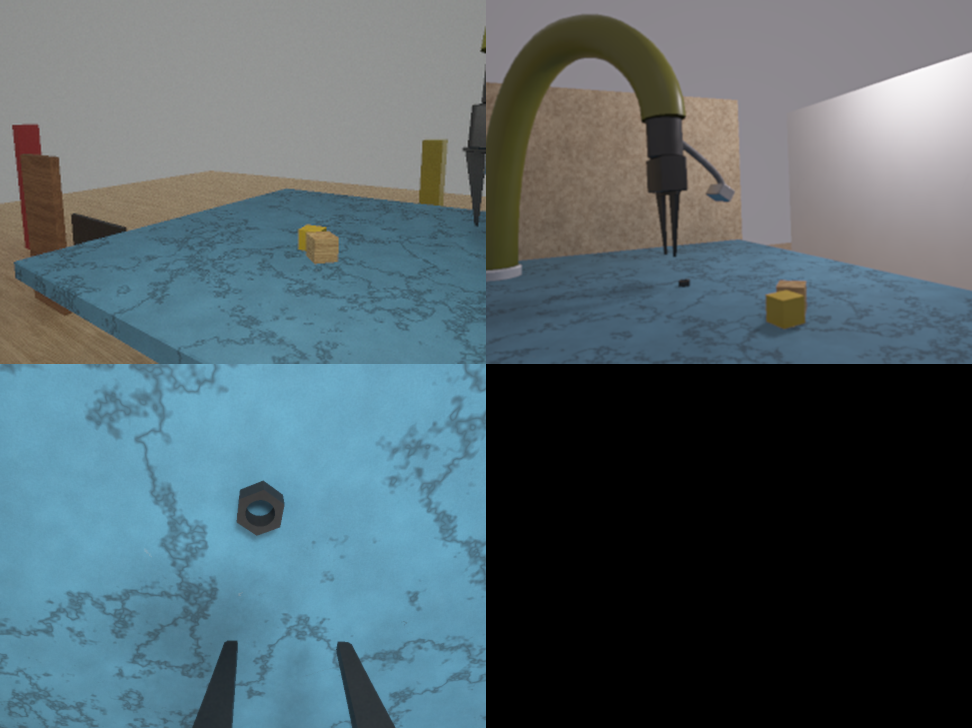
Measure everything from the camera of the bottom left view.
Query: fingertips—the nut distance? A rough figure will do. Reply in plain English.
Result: The gap from the gripper tips to the nut is around 6 centimetres.
